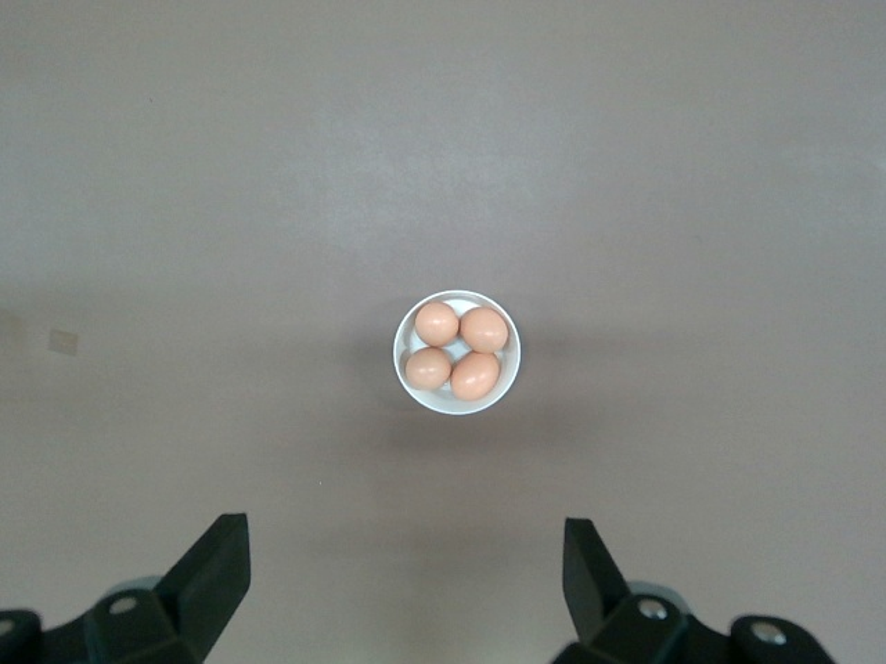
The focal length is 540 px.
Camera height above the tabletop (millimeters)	543
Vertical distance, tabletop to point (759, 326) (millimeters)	0
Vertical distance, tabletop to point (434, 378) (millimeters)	51
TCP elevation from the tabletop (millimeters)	391
